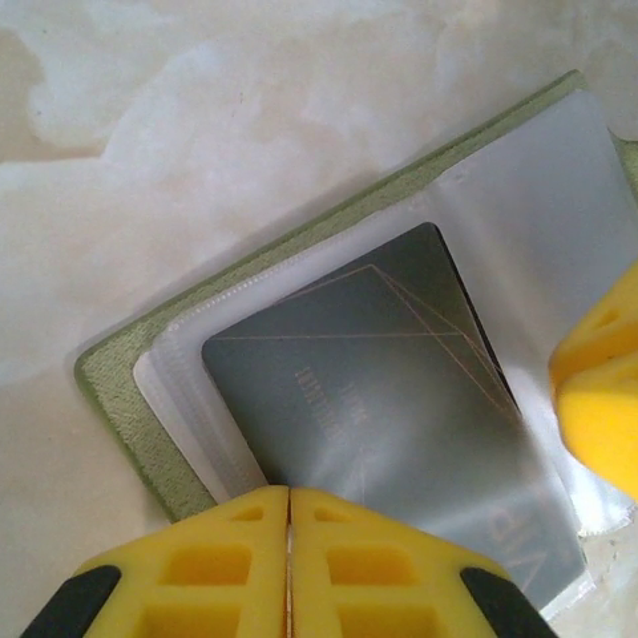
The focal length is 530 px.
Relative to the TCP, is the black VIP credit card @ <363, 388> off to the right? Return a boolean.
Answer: true
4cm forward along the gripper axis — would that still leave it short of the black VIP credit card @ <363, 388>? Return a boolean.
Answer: false
